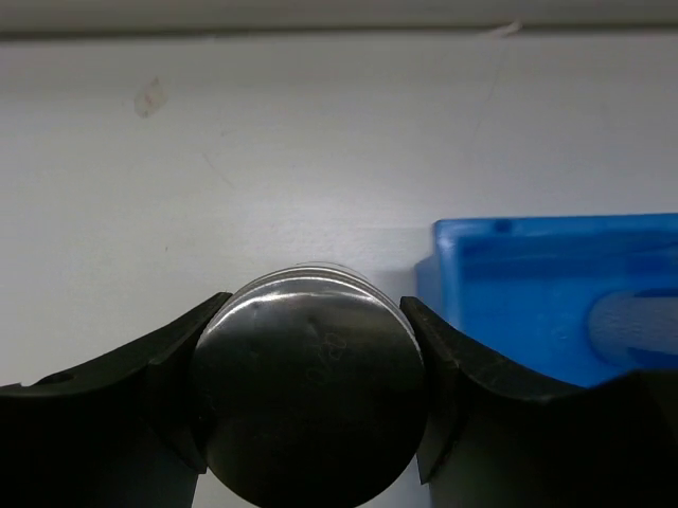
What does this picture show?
A dark gripper holds a round, shiny metallic object over a pale surface, with a blue plastic container on the right.
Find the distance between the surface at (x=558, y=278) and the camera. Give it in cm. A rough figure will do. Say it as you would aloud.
thirty-three centimetres
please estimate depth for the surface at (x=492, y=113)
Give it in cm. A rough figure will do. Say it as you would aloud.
thirty-five centimetres
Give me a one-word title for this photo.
Gripper
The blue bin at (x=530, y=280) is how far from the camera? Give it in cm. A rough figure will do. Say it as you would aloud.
thirty-three centimetres
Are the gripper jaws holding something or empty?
Holding something
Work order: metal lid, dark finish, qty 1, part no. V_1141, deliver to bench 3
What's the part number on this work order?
V_1141
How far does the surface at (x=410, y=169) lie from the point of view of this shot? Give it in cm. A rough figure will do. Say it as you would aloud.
thirty-four centimetres
